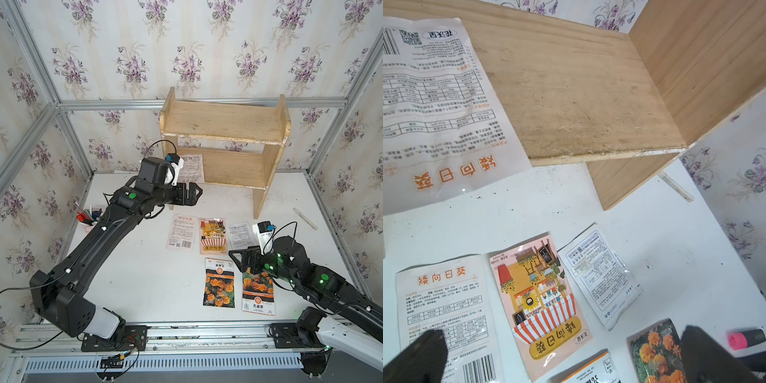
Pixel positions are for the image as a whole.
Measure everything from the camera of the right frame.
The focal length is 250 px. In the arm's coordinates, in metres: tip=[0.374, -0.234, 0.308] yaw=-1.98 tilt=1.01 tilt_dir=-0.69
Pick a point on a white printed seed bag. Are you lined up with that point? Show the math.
White printed seed bag: pixel (421, 108)
Going straight down, the gripper lands at: (477, 340)
Error right in the image ~ -0.090 m
Error up in the image ~ 0.152 m
Image right, in the arm's axes = (cos(yaw), sin(yaw)) = (cos(-1.98), sin(-1.98)) = (-0.398, -0.917)
Image up, in the arm's axes = (-sin(yaw), cos(yaw)) = (0.917, -0.398)
Move = error right * image right + error up * image up = -0.090 * (-0.398, -0.917) + 0.152 * (0.917, -0.398) = (0.175, 0.022) m
New position = tip + move = (0.374, -0.234) + (0.175, 0.022) = (0.549, -0.212) m
Distance to move = sqrt(0.175**2 + 0.022**2) = 0.176 m
Lined up (within 0.02 m)? 0.176 >= 0.02, so no
